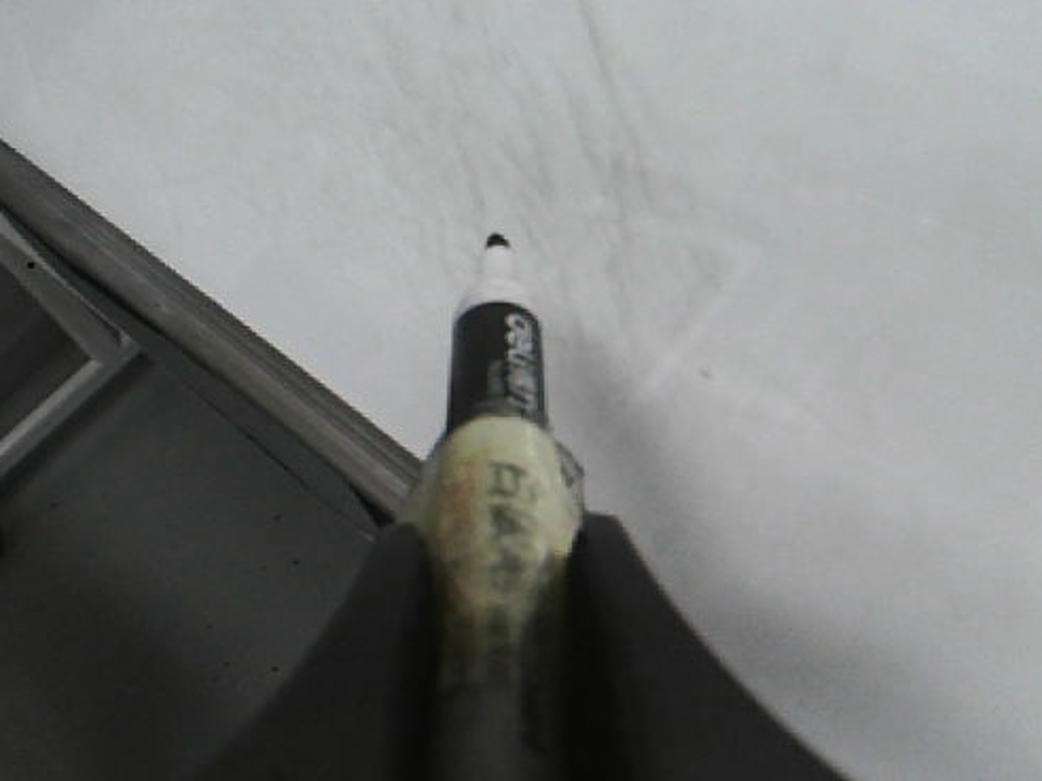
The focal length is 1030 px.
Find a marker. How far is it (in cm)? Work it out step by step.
Location: (494, 509)
Edge pixels: (426, 541), (572, 541)
Apparent size = 572 - 426 = 146 px
Physical size ~ 1.6 cm
Depth = focal length * physical size / apparent size = 1030 * 1.6 / 146 = 11.3 cm
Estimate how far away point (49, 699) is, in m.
1.11
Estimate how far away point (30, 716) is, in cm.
110.2
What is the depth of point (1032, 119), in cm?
18.2
